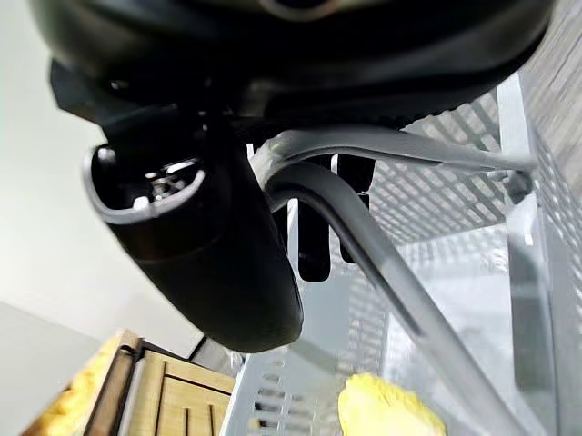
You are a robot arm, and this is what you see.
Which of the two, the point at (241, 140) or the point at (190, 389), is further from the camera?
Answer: the point at (190, 389)
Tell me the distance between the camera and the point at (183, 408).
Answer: about 88.6 cm
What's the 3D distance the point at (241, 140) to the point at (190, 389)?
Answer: about 115.9 cm
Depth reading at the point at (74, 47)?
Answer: about 4.5 cm
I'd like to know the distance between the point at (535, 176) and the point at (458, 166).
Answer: about 7.2 cm
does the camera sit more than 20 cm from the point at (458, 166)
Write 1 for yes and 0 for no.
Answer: 0
